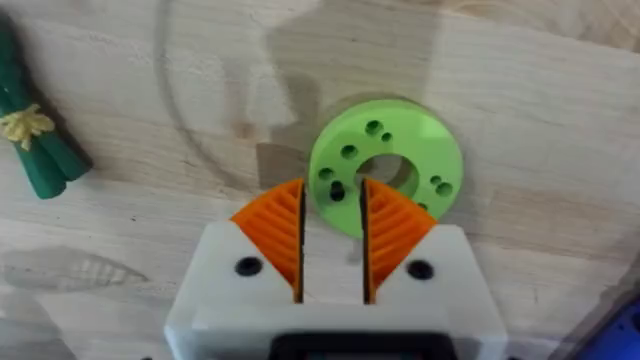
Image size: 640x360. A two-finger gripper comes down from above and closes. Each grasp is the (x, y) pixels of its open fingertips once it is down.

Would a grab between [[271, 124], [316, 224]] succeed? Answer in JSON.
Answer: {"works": false, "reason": "slips"}

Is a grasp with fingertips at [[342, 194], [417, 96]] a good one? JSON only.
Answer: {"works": false, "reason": "finger_hits_object"}

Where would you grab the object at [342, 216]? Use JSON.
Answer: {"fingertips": [[341, 97], [411, 201]]}

